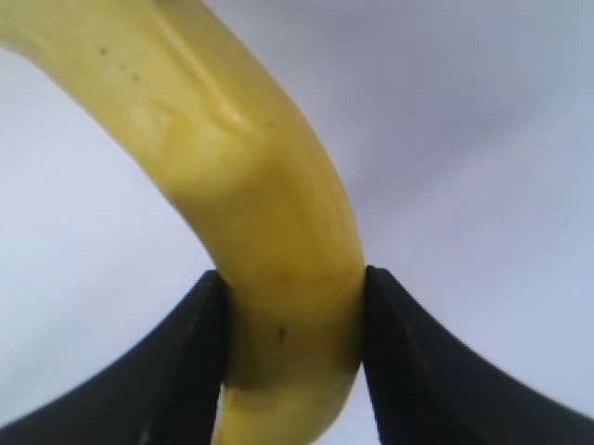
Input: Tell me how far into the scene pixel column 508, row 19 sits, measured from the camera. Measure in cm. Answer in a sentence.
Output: It's roughly 18.6 cm from the lens.
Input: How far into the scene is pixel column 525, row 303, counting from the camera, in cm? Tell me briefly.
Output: About 24.5 cm.
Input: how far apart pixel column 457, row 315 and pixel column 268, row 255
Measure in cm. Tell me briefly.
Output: Just about 17.7 cm.
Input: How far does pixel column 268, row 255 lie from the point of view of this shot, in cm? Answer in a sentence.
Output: Pixel column 268, row 255 sits about 9.4 cm away.
